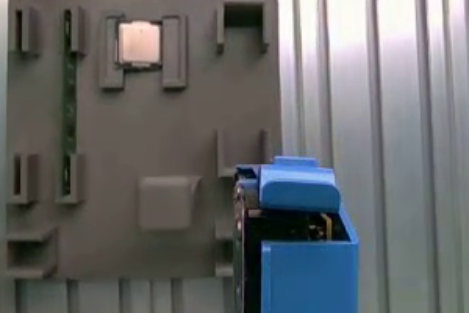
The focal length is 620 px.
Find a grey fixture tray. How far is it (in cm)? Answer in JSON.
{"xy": [143, 93], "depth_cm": 46.8}
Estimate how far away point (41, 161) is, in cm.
46.1
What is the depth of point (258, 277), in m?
0.130
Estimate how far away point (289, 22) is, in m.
0.482
